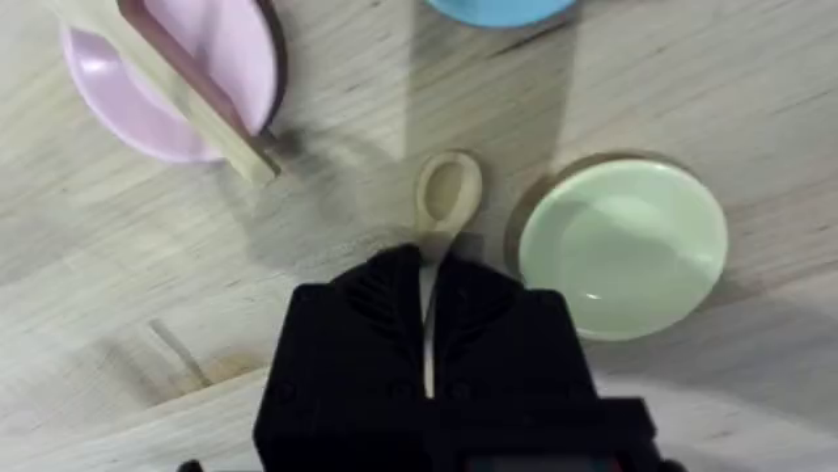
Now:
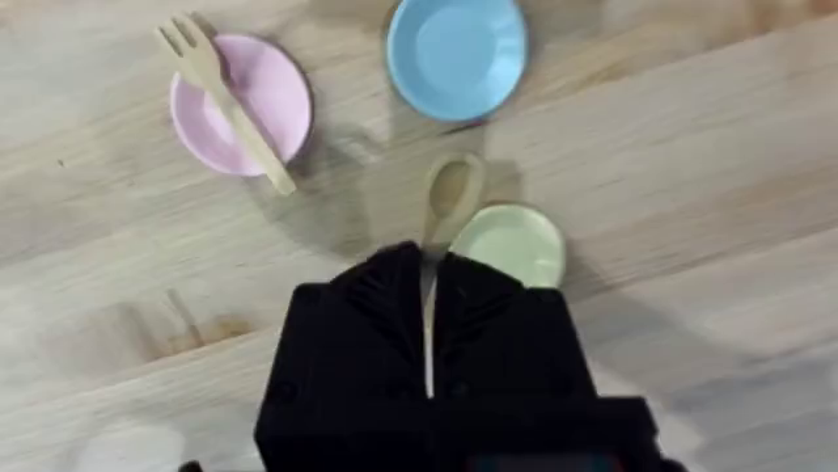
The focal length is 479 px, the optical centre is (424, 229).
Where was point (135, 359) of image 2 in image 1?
[137, 403]
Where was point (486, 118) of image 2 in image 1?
[572, 15]
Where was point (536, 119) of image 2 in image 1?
[667, 0]
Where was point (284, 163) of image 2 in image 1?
[251, 137]
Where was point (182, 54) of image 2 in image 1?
out of view
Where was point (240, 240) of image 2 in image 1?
[223, 252]
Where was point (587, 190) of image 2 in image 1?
[765, 117]
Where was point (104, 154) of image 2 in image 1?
[17, 153]
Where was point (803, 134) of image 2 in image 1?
out of view
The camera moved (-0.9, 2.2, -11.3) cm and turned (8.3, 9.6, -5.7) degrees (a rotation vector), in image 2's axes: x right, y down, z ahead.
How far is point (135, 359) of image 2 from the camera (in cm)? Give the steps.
In image 1: (137, 403)
Lens distortion: small
Corrected for the turn = (137, 403) rotated by (-8.3, -9.6, 5.7) degrees = (-36, 477)
Disparity in x = -36 - 135 = -171 px
Pixels from centre = -36 - 424 = -460 px
Depth = (focal length × move right - pixels from centre × move ahead) / disparity = (479 × (-0.9) - (-460) × (-11.3)) / (-171) = (-431.1 - 5198) / (-171) = -5629.1 / (-171) = 32.9 cm
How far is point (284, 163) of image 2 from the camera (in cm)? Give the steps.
In image 1: (251, 137)
Lens distortion: small
Corrected for the turn = (251, 137) rotated by (-8.3, -9.6, 5.7) degrees = (166, 182)
Disparity in x = 166 - 284 = -118 px
Pixels from centre = 166 - 424 = -258 px
Depth = (focal length × move right - pixels from centre × move ahead) / disparity = (479 × (-0.9) - (-258) × (-11.3)) / (-118) = (-431.1 - 2915.4) / (-118) = -3346.5 / (-118) = 28.4 cm
